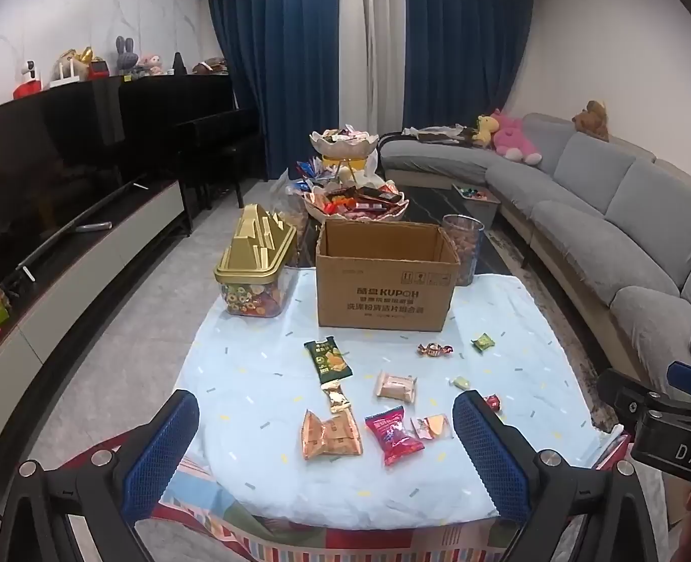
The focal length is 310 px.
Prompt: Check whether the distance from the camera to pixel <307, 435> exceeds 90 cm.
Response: no

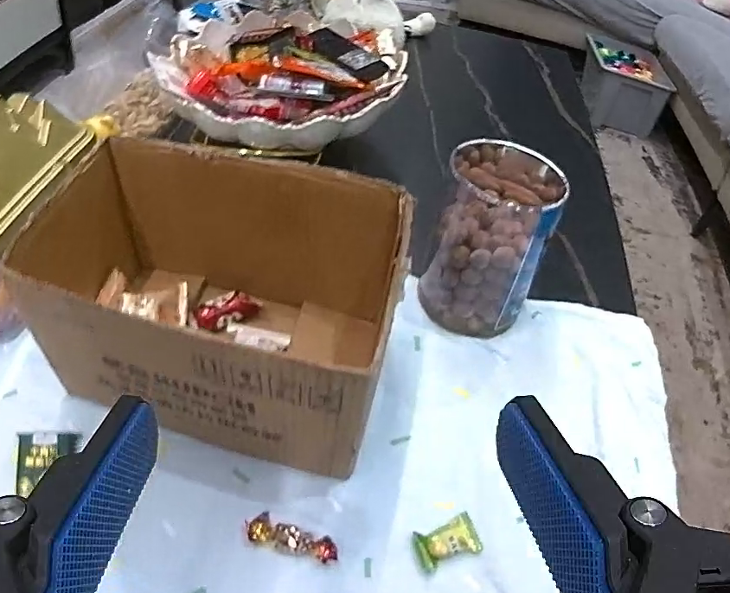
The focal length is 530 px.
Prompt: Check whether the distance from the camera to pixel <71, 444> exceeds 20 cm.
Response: yes

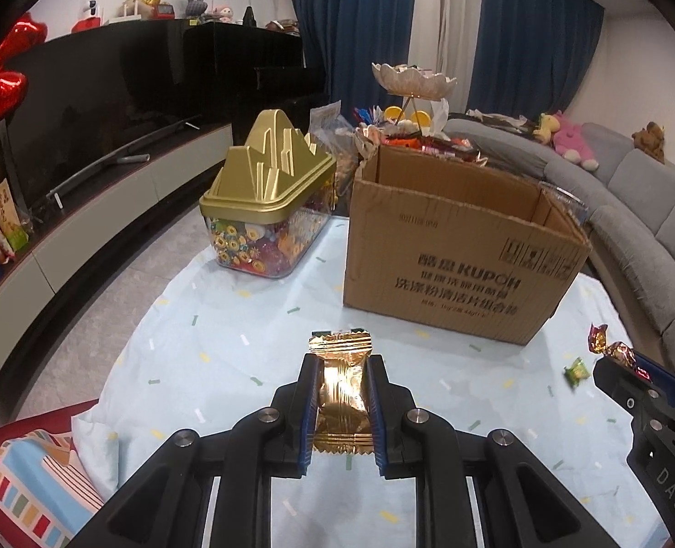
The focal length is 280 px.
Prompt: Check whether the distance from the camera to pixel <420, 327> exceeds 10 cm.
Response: yes

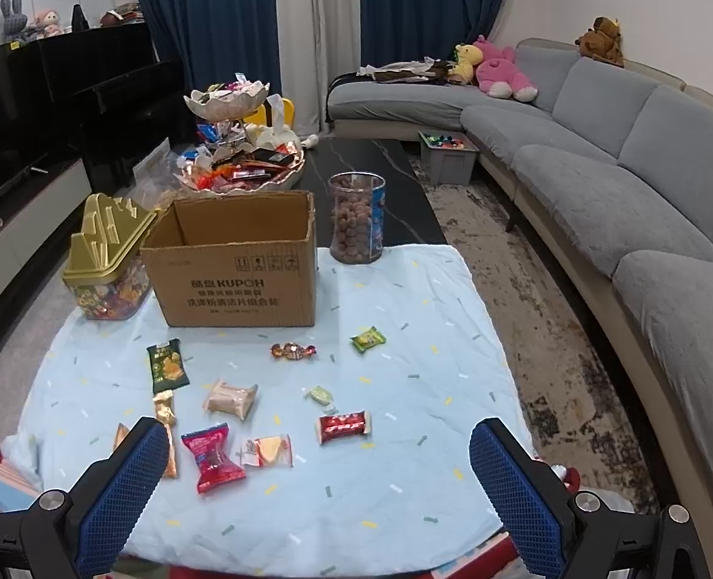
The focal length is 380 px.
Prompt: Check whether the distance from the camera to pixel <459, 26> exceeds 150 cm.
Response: yes

